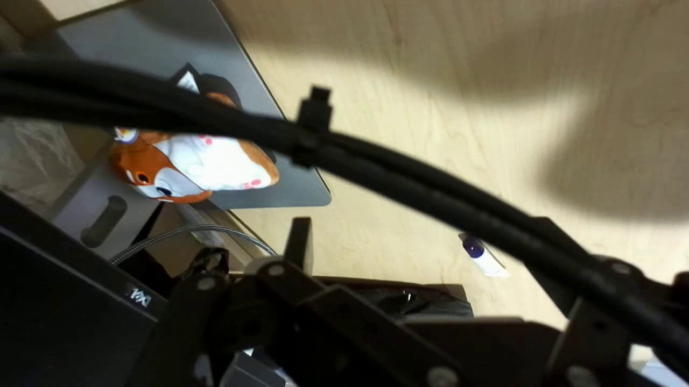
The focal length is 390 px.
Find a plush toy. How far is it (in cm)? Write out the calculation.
Position in the image: (178, 167)
Endpoints: (110, 161), (278, 176)
Size in pixels = sqrt((278 - 110)**2 + (176 - 161)**2) = 169 px
Actual size ~ 13.6 cm
Distance = focal length * actual size / size in pixels = 390 * 13.6 / 169 = 31.4 cm
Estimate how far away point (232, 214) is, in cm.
49.7
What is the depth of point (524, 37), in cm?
24.0
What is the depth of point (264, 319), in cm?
11.4
